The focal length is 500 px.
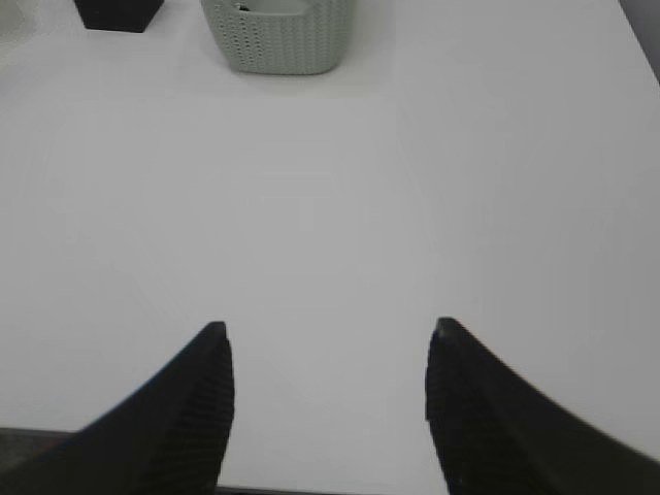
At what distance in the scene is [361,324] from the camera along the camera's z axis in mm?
363

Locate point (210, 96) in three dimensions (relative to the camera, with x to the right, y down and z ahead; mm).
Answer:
(-122, -133, 513)

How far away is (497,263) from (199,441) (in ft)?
1.099

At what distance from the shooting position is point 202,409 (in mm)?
93

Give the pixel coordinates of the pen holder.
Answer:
[112, 11]

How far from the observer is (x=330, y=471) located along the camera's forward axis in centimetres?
30.7

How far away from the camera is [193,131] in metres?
0.482

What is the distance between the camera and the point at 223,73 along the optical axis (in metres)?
0.534

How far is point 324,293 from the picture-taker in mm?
379

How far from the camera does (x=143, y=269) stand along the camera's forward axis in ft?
1.285

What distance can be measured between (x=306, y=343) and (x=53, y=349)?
176 millimetres

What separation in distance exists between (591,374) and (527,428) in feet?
1.013

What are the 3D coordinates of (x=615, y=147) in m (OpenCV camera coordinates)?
(0.254, -0.072, 0.458)

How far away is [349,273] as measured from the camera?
388 millimetres

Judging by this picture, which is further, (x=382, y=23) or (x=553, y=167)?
(x=382, y=23)

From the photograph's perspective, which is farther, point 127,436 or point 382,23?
point 382,23

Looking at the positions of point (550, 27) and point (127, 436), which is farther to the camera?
point (550, 27)

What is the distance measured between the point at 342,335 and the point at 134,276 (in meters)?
0.166
